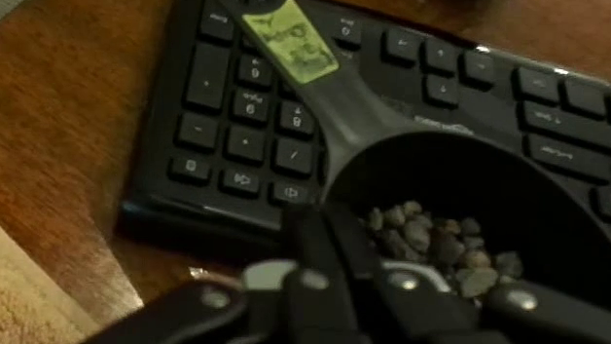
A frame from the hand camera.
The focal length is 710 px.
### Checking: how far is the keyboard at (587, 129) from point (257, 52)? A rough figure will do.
0.15 metres

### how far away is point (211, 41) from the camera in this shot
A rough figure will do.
0.29 metres

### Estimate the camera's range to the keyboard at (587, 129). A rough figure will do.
0.34 metres

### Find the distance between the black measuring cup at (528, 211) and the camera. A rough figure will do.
0.19 metres

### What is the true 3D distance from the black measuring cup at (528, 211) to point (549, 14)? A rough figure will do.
0.24 metres

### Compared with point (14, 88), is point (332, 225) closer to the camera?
Yes

